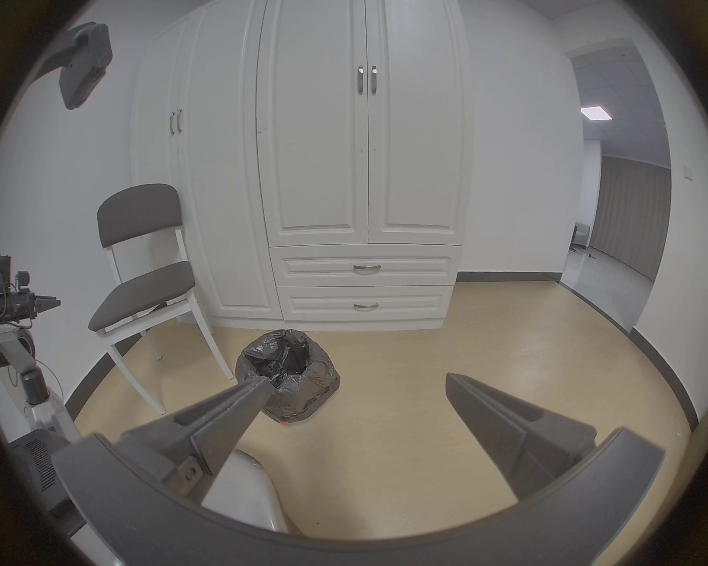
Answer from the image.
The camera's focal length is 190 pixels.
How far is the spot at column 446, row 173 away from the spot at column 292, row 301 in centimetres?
82.0 cm
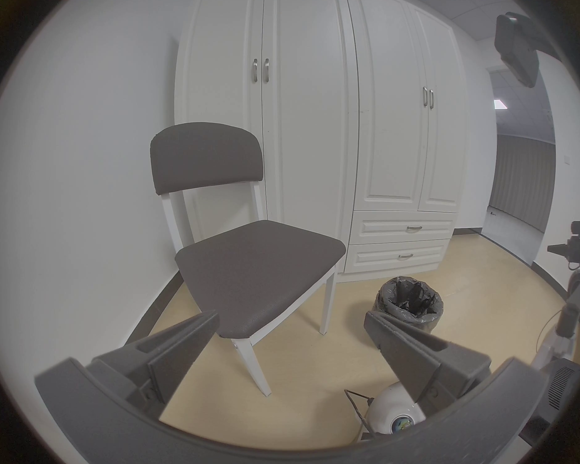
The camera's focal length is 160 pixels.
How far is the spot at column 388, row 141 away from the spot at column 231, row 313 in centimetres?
83.5 cm
